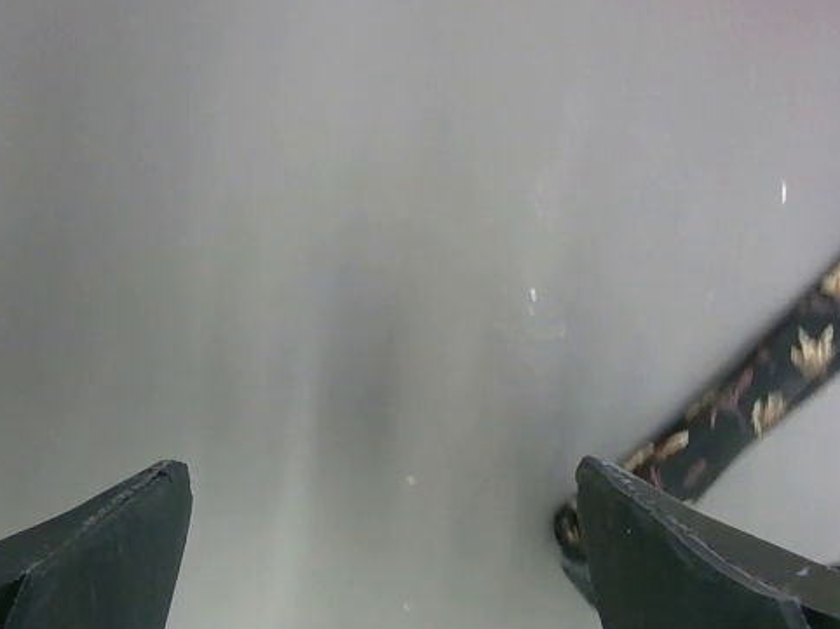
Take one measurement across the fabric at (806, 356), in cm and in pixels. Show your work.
Physical span ≈ 3.9 cm
Endpoints: (776, 324), (828, 379)
Span in the image = √((828 - 776)² + (379 - 324)²) = 76 px
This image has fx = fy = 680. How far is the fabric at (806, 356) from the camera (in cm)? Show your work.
Depth = focal length · physical span / span in the image = 680 · 3.9 / 76 = 34.9 cm
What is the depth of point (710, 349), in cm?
32.5
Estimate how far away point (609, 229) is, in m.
0.298
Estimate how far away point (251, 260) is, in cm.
24.2
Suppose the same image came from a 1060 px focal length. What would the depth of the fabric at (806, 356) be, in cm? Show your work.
Depth = focal length · physical span / span in the image = 1060 · 3.9 / 76 = 54.4 cm
